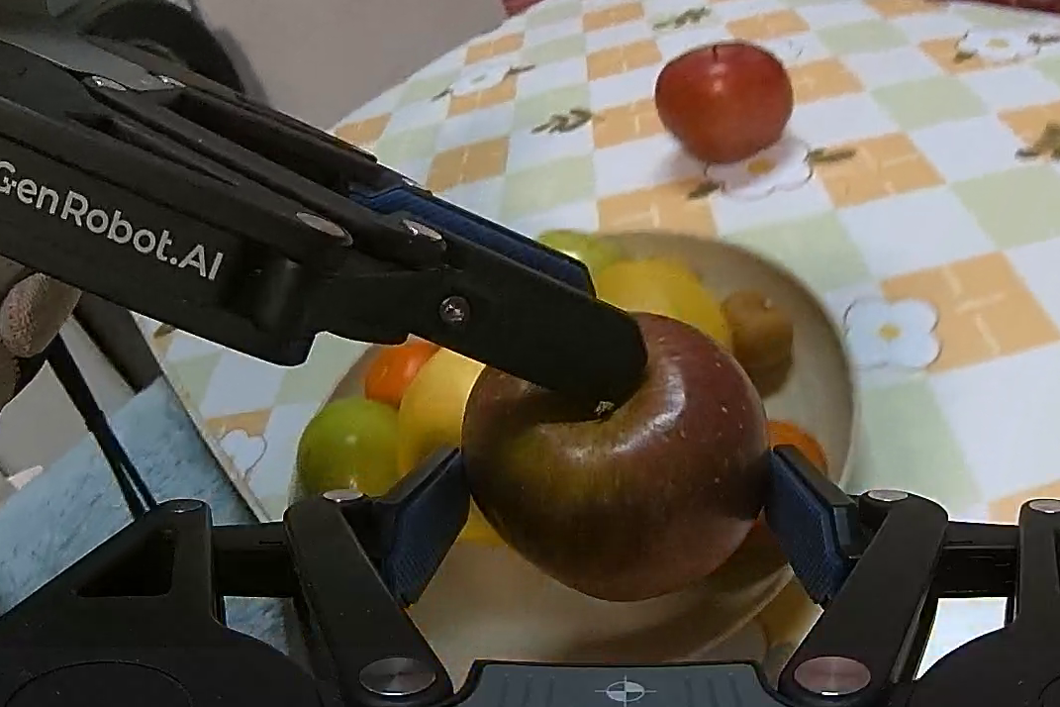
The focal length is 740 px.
<question>Viewed upside down, would the bright red apple at (724, 101) look lower in the photo than the dark red-brown apple at (630, 503)?</question>
<answer>yes</answer>
<question>If pixel rows were numbered from the bottom of the photo upward, which of the bright red apple at (724, 101) or the dark red-brown apple at (630, 503) would sit on a higher-numbered row?</question>
<answer>the bright red apple</answer>
<question>If the image were mistakenly rotated a full 360 degrees, which side of centre would the bright red apple at (724, 101) land on, right or left?</question>
<answer>right</answer>
